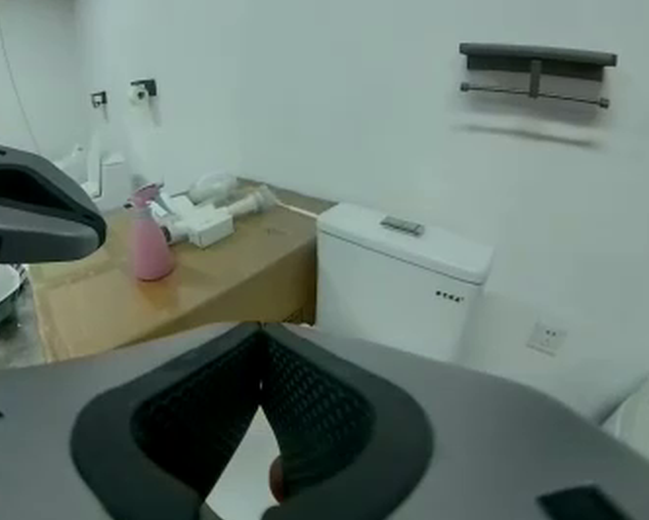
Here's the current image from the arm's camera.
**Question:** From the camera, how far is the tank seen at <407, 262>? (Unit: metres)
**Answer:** around 0.592 metres

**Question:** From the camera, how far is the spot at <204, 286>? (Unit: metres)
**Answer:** around 0.595 metres

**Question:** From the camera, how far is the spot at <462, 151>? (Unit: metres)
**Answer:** around 0.665 metres

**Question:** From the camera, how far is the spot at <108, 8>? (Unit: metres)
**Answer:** around 1.326 metres

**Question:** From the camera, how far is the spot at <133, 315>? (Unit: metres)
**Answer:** around 0.496 metres

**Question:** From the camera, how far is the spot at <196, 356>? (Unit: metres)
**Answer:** around 0.081 metres

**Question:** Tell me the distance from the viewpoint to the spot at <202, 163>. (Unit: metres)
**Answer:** around 1.324 metres

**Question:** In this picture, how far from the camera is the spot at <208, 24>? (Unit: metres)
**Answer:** around 0.894 metres

